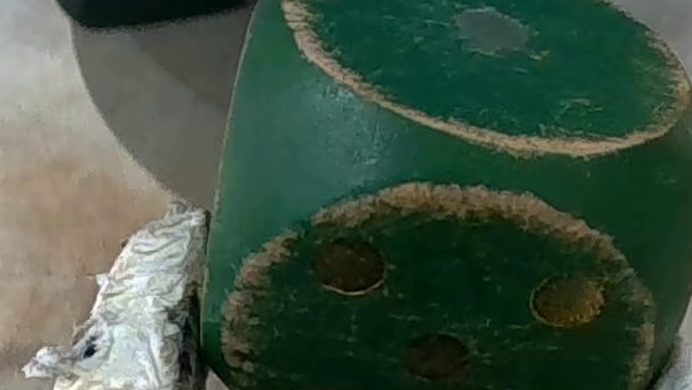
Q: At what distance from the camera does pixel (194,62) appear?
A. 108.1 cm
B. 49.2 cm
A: A
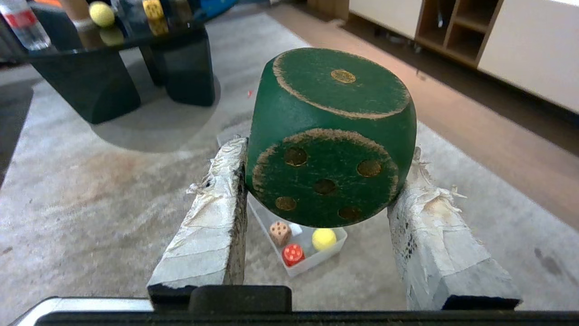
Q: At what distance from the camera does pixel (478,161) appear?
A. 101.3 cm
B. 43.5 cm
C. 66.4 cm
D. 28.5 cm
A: A
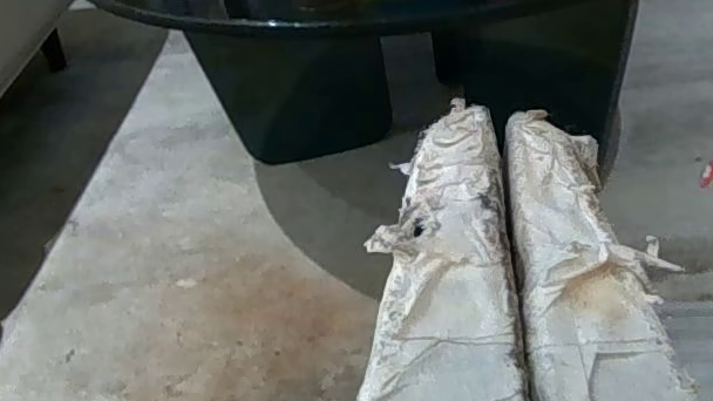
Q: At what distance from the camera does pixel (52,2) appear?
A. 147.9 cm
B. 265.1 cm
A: A
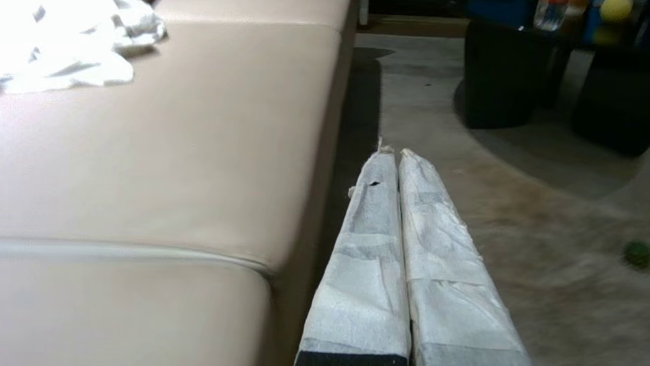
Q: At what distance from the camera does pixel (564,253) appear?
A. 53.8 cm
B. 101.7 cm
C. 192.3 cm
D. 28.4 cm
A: B
